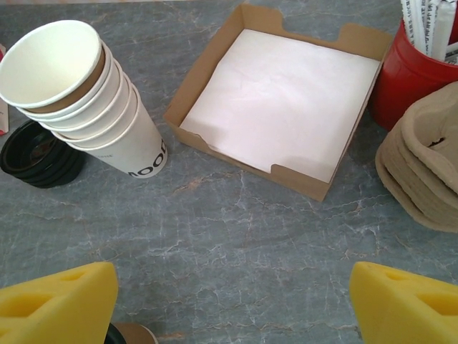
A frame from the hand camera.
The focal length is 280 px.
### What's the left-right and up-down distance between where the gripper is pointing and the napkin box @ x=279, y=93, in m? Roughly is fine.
right: 0.06 / up: 0.00

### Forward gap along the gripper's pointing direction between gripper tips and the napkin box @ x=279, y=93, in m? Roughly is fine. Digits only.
0.30

